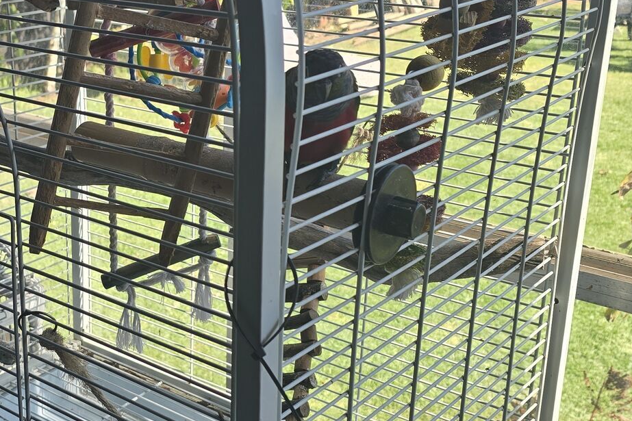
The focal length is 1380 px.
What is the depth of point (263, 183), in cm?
102.6
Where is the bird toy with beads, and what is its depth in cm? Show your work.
Pixel: (410, 119)
Edge pixels: (400, 161), (426, 55)
Apparent span = √((426 − 400)² + (161 − 55)²) = 109 px
True span ≈ 10.2 cm
Distance = focal length × true span ÷ apparent span = 1380 × 10.2 ÷ 109 = 129.1 cm
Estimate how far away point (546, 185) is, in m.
1.461
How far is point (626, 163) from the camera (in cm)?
169.9
